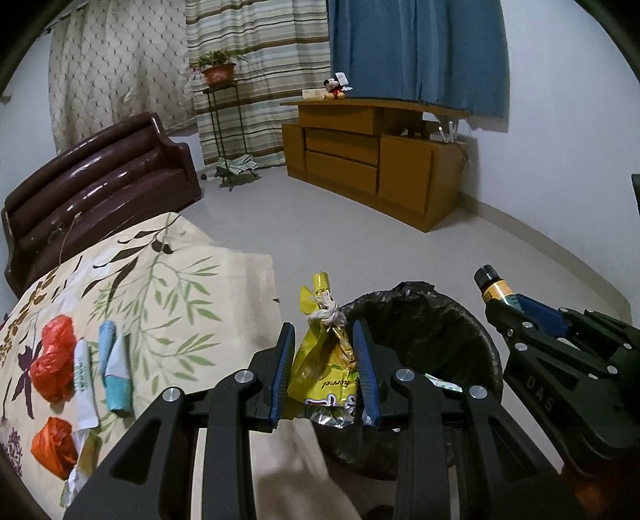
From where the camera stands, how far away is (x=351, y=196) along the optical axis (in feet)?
5.254

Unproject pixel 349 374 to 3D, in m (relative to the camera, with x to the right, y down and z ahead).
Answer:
(0.012, 0.049, 0.107)

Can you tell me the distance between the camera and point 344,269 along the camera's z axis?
1.108 meters

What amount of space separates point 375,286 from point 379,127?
0.850 meters

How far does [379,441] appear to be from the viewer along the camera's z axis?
235 mm

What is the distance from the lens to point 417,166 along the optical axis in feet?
3.604

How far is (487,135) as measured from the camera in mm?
1116

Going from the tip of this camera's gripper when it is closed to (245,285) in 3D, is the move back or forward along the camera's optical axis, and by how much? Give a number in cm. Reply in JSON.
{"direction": "forward", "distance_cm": 8.6}

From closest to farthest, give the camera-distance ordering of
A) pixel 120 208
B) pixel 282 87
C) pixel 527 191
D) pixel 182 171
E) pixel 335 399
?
pixel 335 399, pixel 527 191, pixel 120 208, pixel 182 171, pixel 282 87

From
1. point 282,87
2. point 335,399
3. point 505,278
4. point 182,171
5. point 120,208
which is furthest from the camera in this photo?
point 282,87

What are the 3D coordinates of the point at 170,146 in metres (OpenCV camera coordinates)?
(-1.309, -1.045, 1.607)

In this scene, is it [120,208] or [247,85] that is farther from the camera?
[247,85]

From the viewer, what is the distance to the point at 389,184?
4.259 ft

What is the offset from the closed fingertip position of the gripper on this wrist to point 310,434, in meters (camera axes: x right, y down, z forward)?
(-0.009, 0.079, 0.010)

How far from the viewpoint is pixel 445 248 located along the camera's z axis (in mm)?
1177

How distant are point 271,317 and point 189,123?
264.2 cm

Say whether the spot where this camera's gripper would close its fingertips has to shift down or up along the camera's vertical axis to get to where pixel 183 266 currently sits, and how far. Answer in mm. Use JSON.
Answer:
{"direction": "up", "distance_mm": 37}

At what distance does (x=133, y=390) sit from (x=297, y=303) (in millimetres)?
847

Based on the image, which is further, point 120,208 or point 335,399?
point 120,208

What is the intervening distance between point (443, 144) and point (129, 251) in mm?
1308

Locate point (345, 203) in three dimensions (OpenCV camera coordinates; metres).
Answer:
(0.147, -0.437, 1.598)

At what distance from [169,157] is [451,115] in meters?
2.133

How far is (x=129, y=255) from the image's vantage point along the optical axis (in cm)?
28.4

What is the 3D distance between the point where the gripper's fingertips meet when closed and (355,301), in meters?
0.209

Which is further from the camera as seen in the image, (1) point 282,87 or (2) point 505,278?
(1) point 282,87

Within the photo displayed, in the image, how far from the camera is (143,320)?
0.177 metres

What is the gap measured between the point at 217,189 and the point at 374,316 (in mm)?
2161
